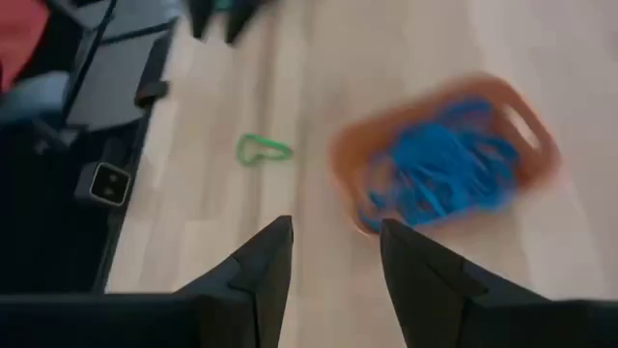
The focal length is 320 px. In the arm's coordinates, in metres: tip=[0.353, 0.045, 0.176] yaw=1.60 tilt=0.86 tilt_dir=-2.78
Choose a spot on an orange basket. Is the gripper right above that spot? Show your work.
Orange basket: pixel (368, 136)
Going straight down, the gripper lands at: (399, 285)
Gap right in the image ≈ -0.010 m
Gap up in the image ≈ 0.126 m
Image right, in the arm's axes = (cos(yaw), sin(yaw)) = (cos(1.60), sin(1.60)) = (-0.029, 1.000)
Image up, in the arm's axes = (-sin(yaw), cos(yaw)) = (-1.000, -0.029)
Move = gap right × image right + gap up × image up = -0.010 × (-0.029, 1.000) + 0.126 × (-1.000, -0.029) = (-0.126, -0.014) m
Target = tip + move = (0.353, 0.045) + (-0.126, -0.014) = (0.227, 0.031) m
Length of the move = √((-0.126)² + (-0.014)²) = 0.127 m
Lined up (within 0.02 m)? 0.127 ≥ 0.02, so no
